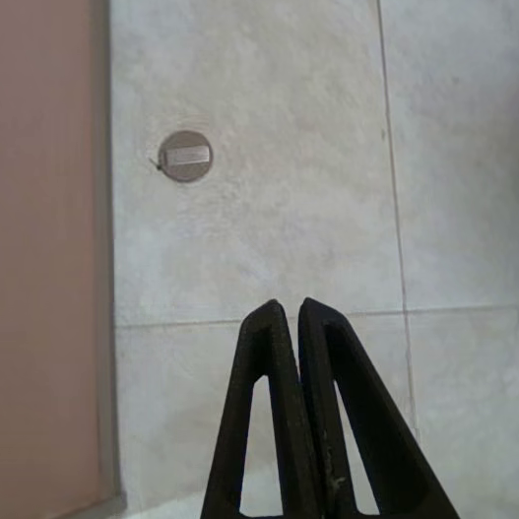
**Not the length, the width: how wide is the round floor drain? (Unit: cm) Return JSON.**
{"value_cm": 5.8}

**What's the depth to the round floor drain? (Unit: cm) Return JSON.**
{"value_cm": 69.9}

